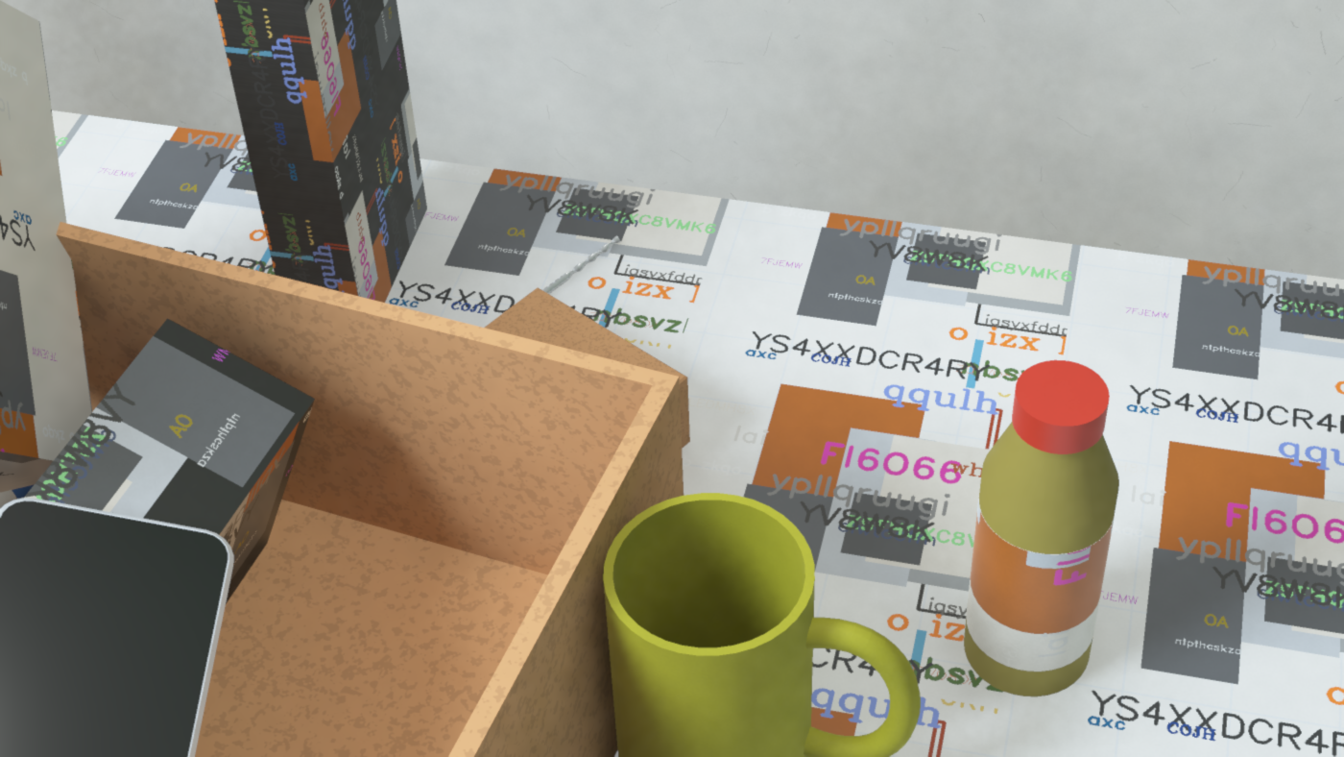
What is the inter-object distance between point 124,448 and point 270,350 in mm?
81

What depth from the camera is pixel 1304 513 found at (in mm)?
809

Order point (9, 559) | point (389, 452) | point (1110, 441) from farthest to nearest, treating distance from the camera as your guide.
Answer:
point (1110, 441) → point (389, 452) → point (9, 559)

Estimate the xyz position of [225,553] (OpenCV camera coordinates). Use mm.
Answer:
(-143, 56, 673)

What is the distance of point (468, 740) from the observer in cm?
60.1

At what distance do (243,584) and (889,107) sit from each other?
567 millimetres

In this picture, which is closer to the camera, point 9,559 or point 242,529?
point 9,559

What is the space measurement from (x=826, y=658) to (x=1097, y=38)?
0.52m

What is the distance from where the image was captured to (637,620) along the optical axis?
708mm

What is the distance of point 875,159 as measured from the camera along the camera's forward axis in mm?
1255

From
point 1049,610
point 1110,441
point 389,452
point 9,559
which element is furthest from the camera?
point 1110,441

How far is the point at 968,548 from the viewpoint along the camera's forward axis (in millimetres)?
803

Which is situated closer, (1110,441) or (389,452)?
(389,452)

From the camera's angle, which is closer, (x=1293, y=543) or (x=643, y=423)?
(x=643, y=423)

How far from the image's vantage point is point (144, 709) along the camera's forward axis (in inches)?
25.09

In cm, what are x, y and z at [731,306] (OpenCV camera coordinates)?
(2.5, -3.1, 90.2)

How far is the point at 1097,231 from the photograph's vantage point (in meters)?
1.25

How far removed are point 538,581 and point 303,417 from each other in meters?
0.12

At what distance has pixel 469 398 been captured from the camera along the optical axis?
74.1 cm

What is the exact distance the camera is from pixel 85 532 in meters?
0.66

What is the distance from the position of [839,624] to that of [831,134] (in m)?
0.63

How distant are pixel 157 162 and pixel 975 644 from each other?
0.46 m

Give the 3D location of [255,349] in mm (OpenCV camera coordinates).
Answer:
(-152, -11, 767)
